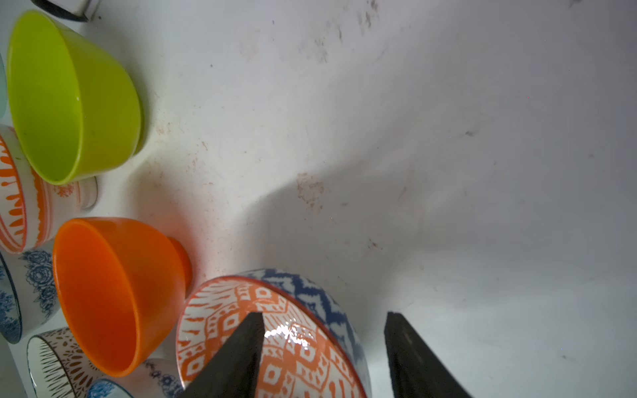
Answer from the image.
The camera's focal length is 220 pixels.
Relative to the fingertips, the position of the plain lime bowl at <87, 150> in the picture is higher.
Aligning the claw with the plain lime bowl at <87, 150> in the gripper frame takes 0.159 m left and 0.047 m up.
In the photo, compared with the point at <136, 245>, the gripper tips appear lower.
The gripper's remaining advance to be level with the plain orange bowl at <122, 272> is 0.037 m.
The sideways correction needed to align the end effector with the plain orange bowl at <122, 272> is 0.119 m left.
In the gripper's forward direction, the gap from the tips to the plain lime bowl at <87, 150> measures 0.085 m.
